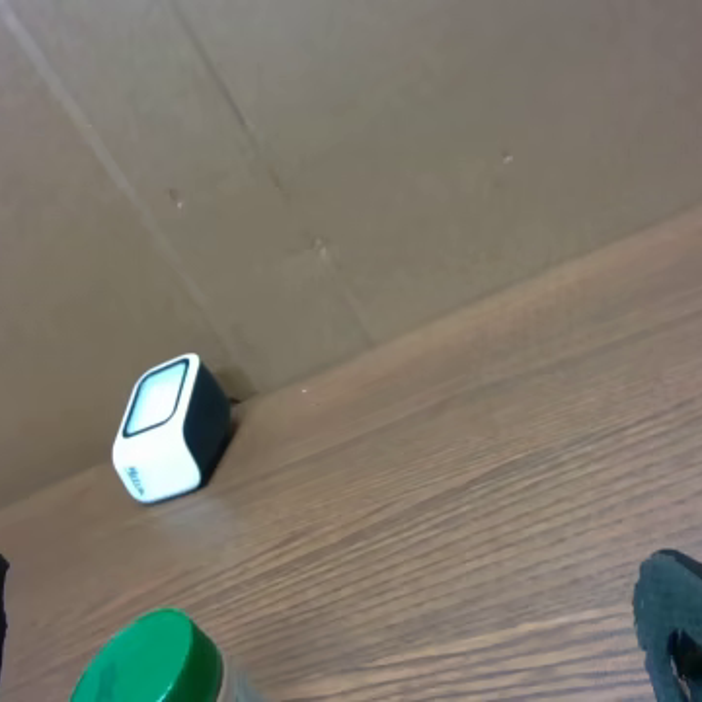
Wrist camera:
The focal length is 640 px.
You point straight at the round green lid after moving 0.078 m to the left and 0.166 m down.
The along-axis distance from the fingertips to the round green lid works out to 0.119 m.
